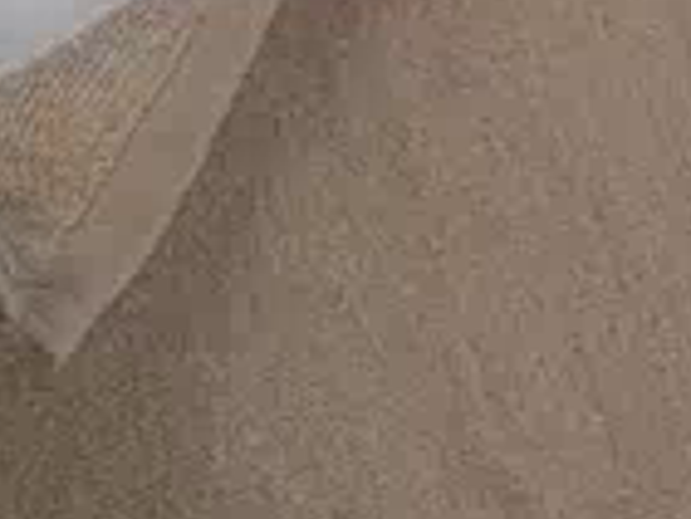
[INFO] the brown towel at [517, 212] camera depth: 29.2 centimetres.
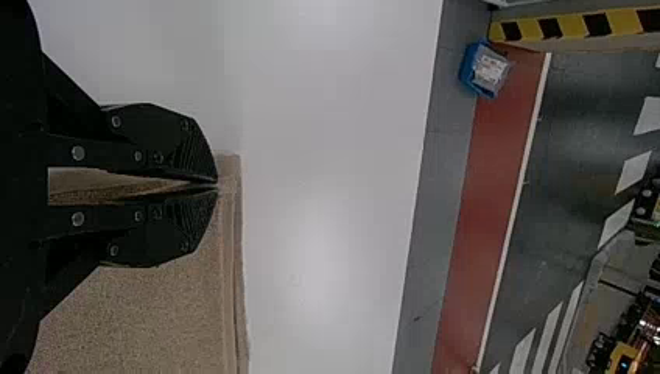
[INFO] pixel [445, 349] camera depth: 263.5 centimetres.
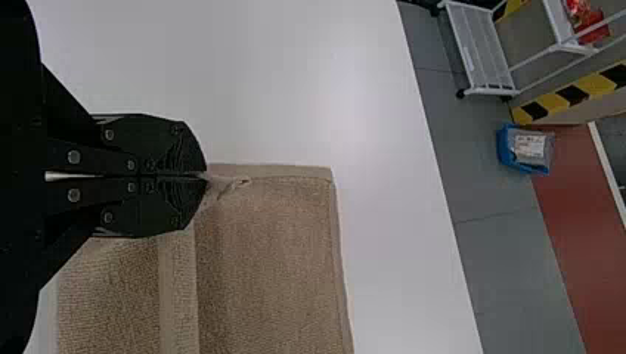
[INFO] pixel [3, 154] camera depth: 8.7 centimetres.
